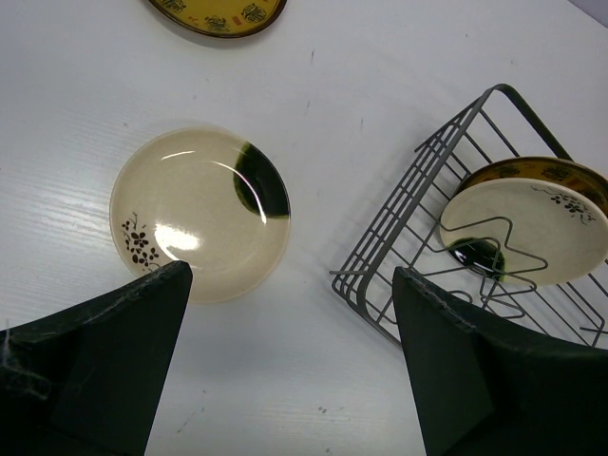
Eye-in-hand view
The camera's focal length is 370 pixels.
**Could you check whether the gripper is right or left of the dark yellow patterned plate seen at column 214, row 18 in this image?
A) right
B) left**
A) right

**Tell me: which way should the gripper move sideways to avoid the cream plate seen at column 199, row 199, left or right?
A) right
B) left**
A) right

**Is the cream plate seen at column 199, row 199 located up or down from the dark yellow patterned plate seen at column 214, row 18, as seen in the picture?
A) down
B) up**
A) down

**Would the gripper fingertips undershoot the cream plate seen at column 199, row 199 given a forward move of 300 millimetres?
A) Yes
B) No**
B) No

